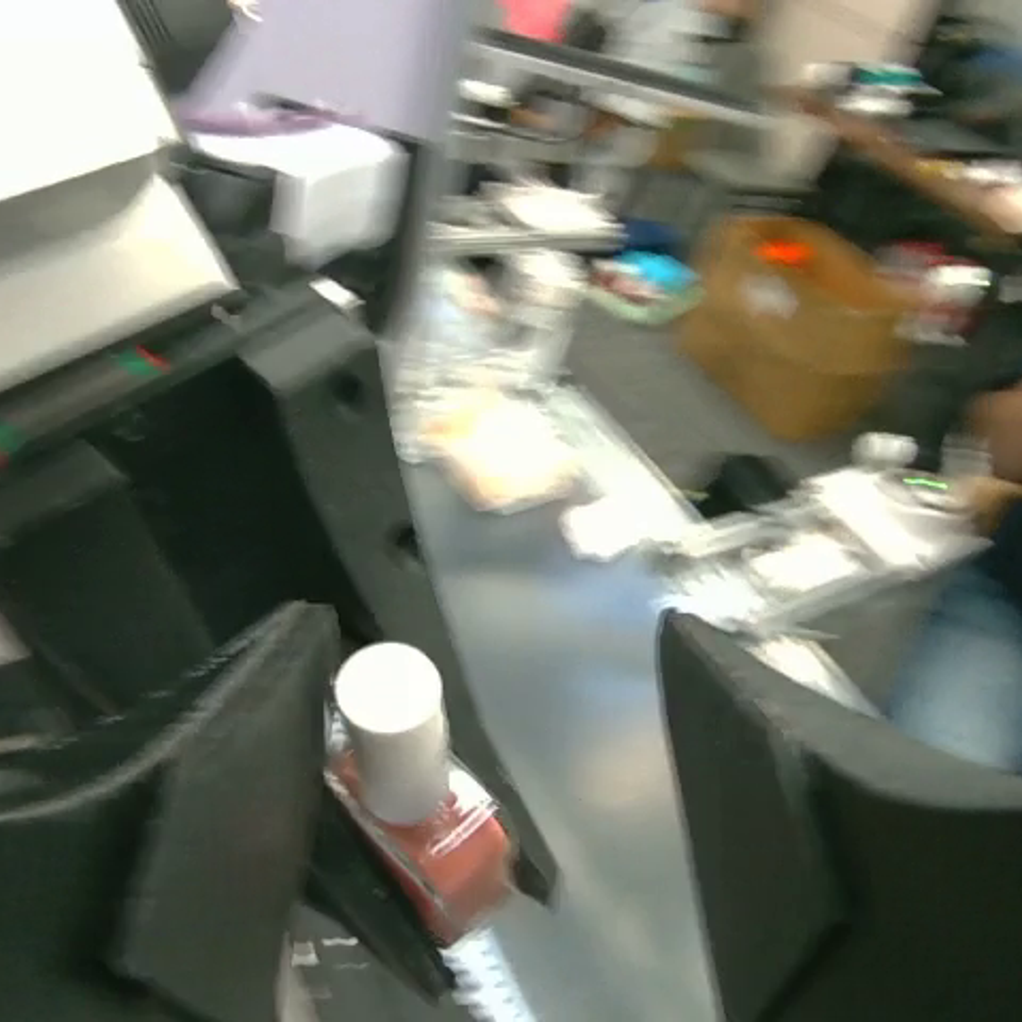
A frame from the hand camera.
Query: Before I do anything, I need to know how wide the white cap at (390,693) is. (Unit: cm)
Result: 1.4
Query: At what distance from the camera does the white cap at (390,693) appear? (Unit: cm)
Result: 12.9
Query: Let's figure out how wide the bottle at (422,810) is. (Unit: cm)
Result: 2.2
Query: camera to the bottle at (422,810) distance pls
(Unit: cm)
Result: 14.1
